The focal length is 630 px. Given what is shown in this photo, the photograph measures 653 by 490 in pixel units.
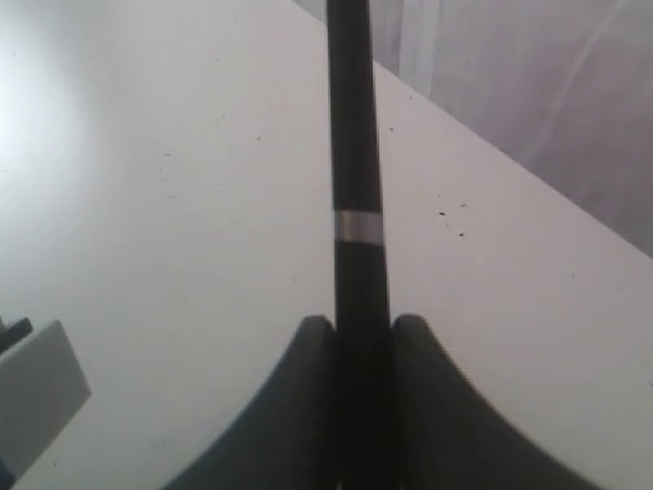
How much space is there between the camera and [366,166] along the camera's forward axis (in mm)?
115

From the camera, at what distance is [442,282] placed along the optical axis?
0.336 metres

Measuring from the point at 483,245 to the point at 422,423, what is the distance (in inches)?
11.13

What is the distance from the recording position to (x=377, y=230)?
113 mm

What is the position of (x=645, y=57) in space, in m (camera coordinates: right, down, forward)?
(0.223, -0.131, 0.428)

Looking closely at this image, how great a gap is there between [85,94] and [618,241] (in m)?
0.384

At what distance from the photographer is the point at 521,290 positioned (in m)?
0.332

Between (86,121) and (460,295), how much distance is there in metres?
0.291

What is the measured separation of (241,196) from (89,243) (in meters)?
0.089

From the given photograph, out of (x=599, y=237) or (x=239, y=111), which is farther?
(x=239, y=111)

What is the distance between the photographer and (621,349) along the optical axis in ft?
0.996

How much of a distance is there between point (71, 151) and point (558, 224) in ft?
1.028

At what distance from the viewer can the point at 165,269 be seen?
343 millimetres

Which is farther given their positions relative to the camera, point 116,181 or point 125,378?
point 116,181

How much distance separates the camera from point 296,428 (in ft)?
0.274

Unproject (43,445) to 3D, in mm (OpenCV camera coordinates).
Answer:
(-61, 43, 145)

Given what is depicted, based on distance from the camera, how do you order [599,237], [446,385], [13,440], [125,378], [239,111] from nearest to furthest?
1. [446,385]
2. [13,440]
3. [125,378]
4. [599,237]
5. [239,111]

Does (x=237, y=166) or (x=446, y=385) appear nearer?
(x=446, y=385)

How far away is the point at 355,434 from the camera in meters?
0.105

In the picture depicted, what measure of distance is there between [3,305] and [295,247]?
0.147 metres

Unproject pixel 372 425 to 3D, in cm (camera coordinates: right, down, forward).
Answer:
(0.7, 2.9, 10.5)

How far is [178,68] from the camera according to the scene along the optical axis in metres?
0.511

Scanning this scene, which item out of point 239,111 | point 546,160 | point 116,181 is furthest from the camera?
point 546,160
